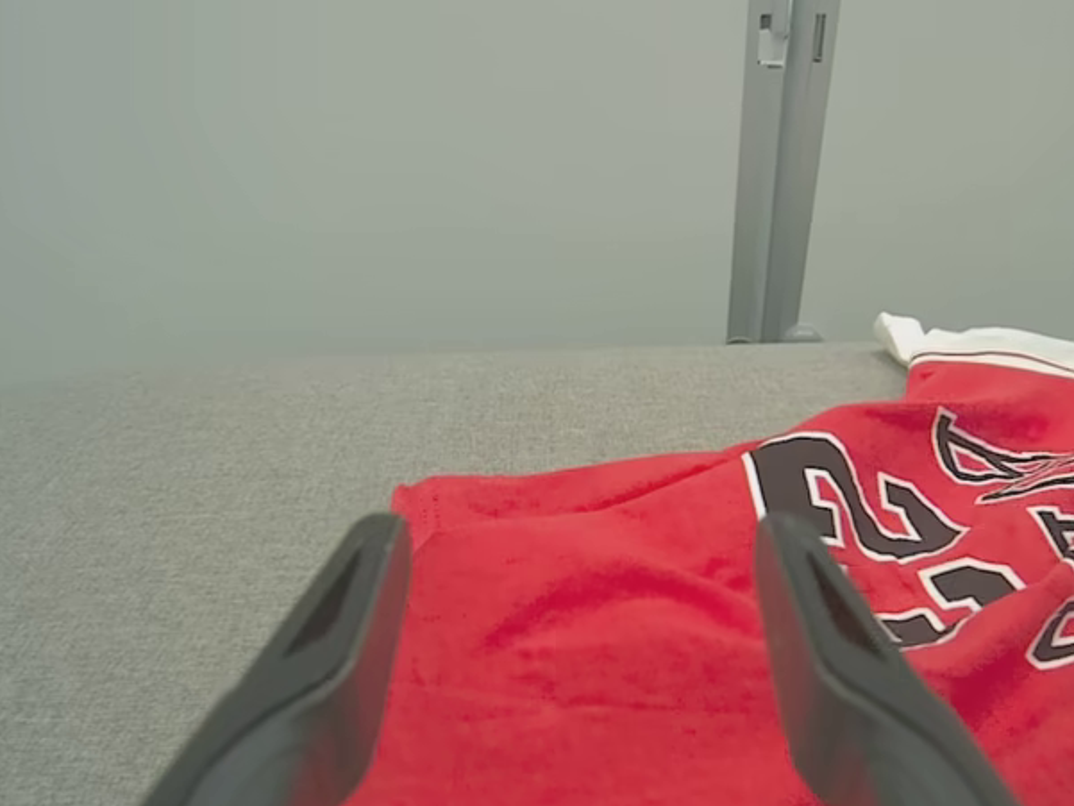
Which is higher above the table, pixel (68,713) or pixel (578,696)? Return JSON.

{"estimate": "pixel (578,696)"}

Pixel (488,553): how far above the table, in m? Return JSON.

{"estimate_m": 0.042}

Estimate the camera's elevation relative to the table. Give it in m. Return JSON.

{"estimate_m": 0.193}

